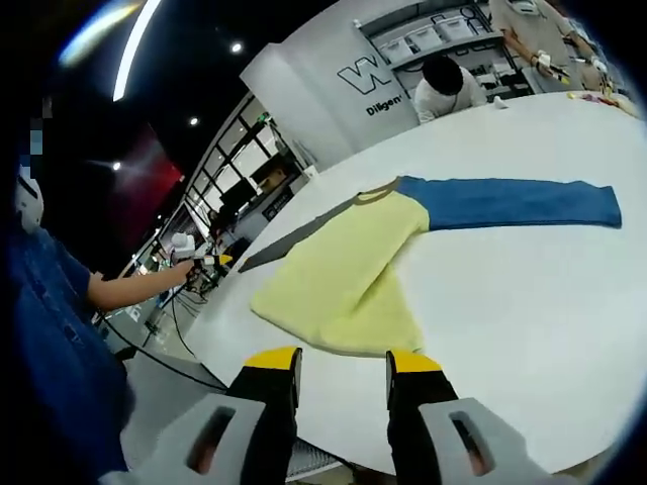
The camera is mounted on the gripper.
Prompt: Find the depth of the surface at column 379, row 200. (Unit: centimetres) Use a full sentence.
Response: Looking through the camera, the surface at column 379, row 200 is about 45.5 cm away.

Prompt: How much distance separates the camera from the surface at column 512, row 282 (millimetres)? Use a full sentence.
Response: The distance from the camera to the surface at column 512, row 282 is 153 mm.

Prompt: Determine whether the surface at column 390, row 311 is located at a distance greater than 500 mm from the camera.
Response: no

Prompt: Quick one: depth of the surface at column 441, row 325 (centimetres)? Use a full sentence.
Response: Seen from the camera, the surface at column 441, row 325 lies at a depth of 17.5 cm.

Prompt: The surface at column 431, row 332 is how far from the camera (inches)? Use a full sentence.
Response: The surface at column 431, row 332 has a depth from the camera of 6.9 in.

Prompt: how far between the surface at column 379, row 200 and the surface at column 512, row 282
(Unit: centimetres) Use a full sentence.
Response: As the crow flies, the surface at column 379, row 200 to the surface at column 512, row 282 is 34.2 cm.

